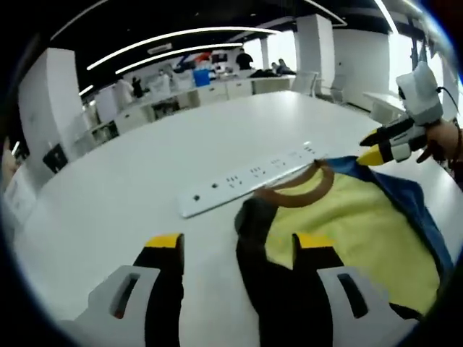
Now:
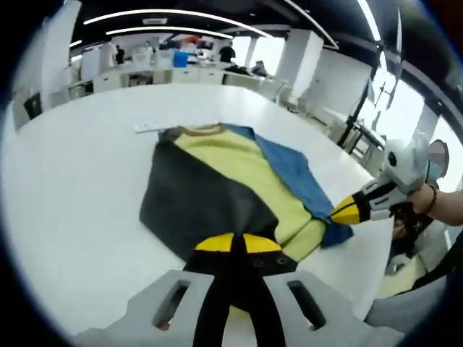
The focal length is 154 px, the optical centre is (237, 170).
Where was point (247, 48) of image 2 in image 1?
[260, 51]
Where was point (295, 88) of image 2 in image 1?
[324, 77]
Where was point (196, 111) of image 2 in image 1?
[265, 144]
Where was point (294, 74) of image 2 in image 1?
[317, 64]
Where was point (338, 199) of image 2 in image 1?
out of view
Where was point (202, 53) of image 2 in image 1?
[219, 67]
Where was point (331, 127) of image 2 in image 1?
[376, 112]
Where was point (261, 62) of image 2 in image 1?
[281, 60]
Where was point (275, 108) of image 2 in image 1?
[340, 111]
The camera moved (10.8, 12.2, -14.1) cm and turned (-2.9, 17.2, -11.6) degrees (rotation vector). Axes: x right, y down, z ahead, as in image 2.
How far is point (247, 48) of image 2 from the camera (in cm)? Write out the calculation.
Match in image 1: (260, 51)
Lens distortion: too large to triangulate
Depth ≈ 463.5 cm
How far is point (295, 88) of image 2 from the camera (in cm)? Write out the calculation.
Match in image 1: (324, 77)
Lens distortion: too large to triangulate
Depth ≈ 352.7 cm
